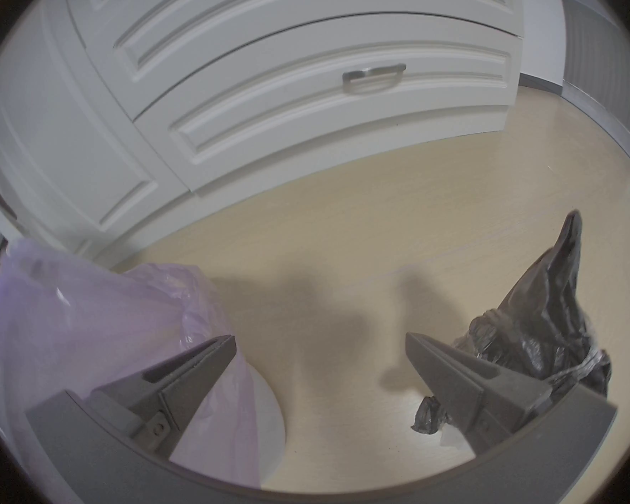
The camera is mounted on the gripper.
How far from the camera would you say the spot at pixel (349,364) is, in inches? around 7.0 in
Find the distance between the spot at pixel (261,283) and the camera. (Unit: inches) around 10.4 in
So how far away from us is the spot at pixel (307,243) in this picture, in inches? around 10.9 in
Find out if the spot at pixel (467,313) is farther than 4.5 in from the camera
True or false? true
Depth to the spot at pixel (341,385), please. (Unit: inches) around 6.6 in
